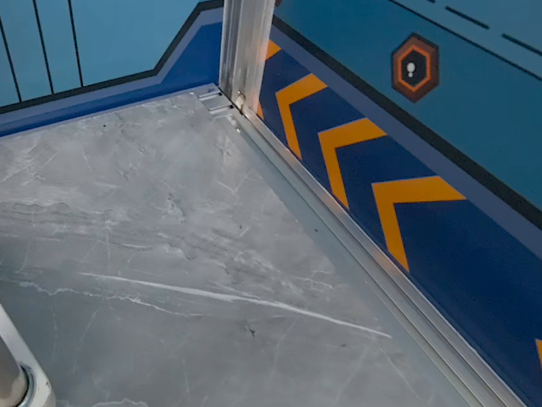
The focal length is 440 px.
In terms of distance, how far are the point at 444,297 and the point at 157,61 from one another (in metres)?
0.37

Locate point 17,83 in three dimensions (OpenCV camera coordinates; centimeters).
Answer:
(-27.3, -12.6, 43.1)

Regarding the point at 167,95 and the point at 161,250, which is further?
the point at 167,95

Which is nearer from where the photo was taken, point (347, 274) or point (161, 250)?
point (161, 250)

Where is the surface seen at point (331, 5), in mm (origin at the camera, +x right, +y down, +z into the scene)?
(48, -169, 446)

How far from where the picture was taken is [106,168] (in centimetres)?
41.3

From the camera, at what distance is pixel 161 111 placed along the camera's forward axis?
1.617 ft

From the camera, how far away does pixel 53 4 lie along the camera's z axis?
1.351ft

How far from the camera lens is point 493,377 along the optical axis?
38.7 cm

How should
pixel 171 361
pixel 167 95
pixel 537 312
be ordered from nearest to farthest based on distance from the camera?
1. pixel 171 361
2. pixel 537 312
3. pixel 167 95

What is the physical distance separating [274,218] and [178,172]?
0.10 metres

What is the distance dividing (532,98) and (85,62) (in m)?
0.39

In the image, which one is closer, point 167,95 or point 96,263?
point 96,263

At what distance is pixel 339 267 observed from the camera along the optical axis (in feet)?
1.25

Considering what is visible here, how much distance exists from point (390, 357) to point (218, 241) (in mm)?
146

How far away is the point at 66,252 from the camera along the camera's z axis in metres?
0.34

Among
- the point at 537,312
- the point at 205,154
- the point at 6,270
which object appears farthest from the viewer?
the point at 205,154

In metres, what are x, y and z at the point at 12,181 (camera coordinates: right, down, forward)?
(-0.248, -0.022, 0.379)

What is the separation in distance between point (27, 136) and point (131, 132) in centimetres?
11.5

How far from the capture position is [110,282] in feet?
1.06

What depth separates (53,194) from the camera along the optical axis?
1.238ft

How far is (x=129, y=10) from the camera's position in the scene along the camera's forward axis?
0.47m

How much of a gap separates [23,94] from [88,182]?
5.72 inches
